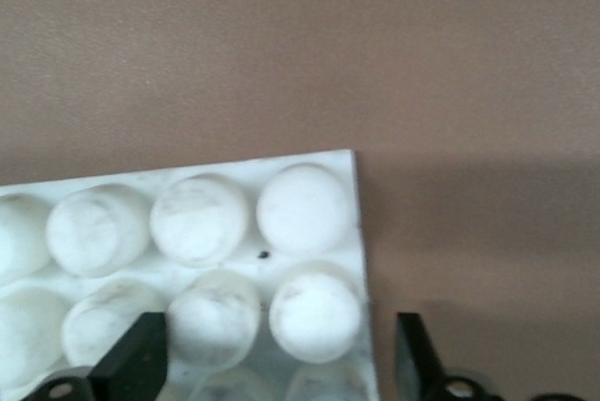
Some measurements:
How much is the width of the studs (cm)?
2.8

